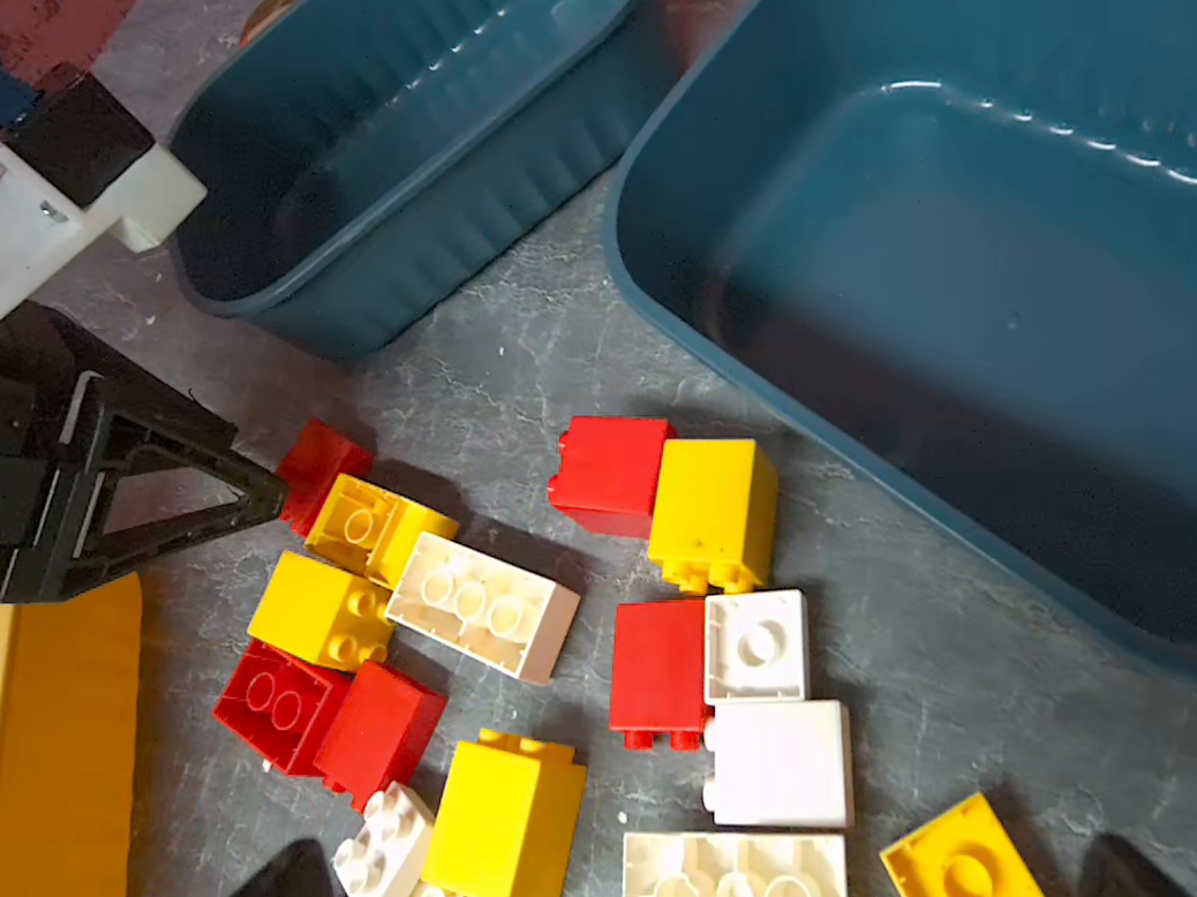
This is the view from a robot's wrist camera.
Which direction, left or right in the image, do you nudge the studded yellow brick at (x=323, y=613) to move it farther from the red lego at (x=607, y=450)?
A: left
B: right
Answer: A: left
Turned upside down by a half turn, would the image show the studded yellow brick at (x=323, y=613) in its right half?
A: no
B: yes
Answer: B: yes
